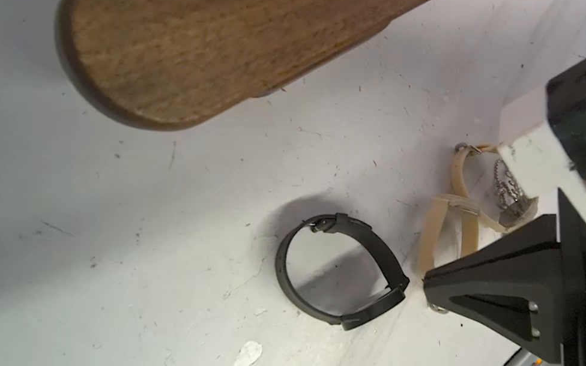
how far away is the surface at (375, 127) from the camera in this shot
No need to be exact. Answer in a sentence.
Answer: Judging by eye, the surface at (375, 127) is 27 cm from the camera.
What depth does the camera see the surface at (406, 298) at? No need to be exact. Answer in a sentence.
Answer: Along the camera's viewing axis, the surface at (406, 298) is 26 cm out.
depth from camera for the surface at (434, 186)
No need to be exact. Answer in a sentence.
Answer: In camera coordinates, the surface at (434, 186) has a depth of 28 cm.
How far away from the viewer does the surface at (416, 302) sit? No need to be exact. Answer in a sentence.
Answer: Looking through the camera, the surface at (416, 302) is about 27 cm away.
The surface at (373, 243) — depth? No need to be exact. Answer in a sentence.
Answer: The range from the camera to the surface at (373, 243) is 25 cm.
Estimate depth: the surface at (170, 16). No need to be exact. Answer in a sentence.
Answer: The surface at (170, 16) has a depth from the camera of 14 cm.
